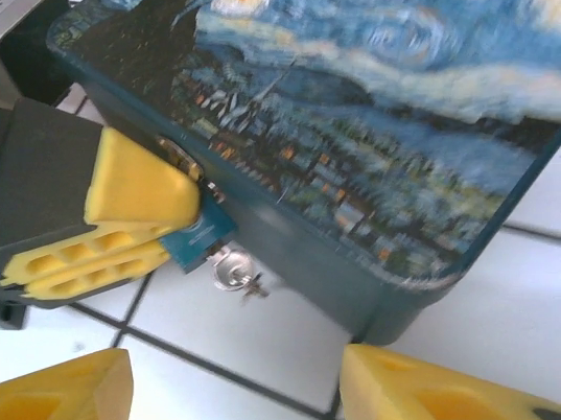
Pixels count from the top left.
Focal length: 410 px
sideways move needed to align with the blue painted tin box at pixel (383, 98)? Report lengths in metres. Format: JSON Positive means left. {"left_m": -0.044}
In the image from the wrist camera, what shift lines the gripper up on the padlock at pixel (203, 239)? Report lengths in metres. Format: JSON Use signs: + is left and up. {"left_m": 0.010, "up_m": 0.003}
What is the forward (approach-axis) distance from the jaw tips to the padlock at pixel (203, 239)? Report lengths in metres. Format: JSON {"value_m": 0.054}
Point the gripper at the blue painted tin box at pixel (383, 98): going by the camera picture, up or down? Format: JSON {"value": "up"}
